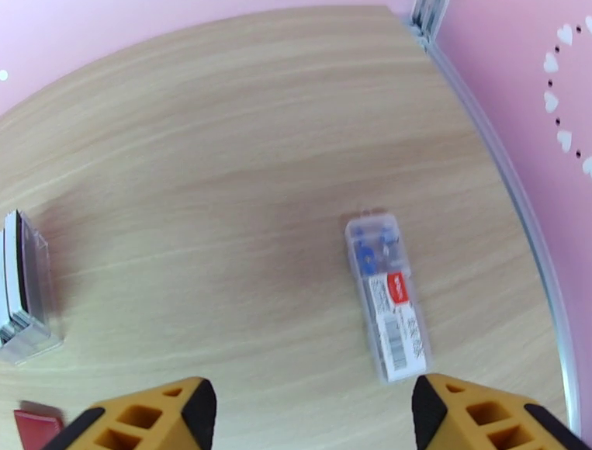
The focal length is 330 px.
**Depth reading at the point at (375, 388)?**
Roughly 21.4 centimeters.

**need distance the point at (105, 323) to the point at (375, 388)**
22.4 centimeters

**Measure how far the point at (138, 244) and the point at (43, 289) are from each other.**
11.7 centimeters

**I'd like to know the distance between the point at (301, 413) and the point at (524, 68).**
They're about 42.7 centimeters apart.

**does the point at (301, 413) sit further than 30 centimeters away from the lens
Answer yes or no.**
No.

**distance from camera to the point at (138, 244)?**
It's roughly 25.5 centimeters from the lens.

